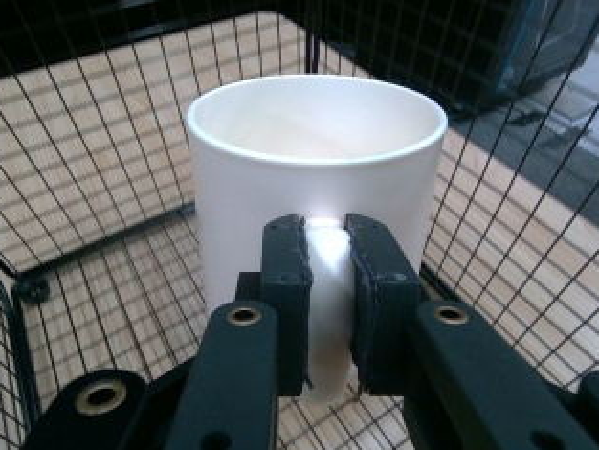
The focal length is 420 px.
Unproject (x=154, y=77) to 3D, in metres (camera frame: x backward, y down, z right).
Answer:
(-0.385, -0.138, -0.136)

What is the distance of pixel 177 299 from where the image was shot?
8.82 inches

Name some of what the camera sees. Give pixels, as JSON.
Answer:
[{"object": "white mug", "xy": [314, 177]}]

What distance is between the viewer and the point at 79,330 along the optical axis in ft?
0.695

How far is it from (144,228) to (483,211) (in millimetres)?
215

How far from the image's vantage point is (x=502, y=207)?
0.272 meters

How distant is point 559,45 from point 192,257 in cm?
159.7

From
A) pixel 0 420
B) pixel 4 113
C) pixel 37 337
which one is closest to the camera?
pixel 0 420

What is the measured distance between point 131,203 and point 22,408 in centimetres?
13.3

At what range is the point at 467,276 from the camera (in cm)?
23.7

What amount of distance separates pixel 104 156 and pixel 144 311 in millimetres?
146

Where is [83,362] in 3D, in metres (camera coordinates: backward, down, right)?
(-0.200, 0.068, -0.107)

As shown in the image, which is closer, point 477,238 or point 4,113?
point 477,238

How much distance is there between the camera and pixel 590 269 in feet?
0.789

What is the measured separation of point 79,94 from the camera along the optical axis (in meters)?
0.364

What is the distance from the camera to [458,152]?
1.016 feet

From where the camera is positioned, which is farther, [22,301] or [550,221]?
[550,221]

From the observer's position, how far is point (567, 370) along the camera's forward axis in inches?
7.97
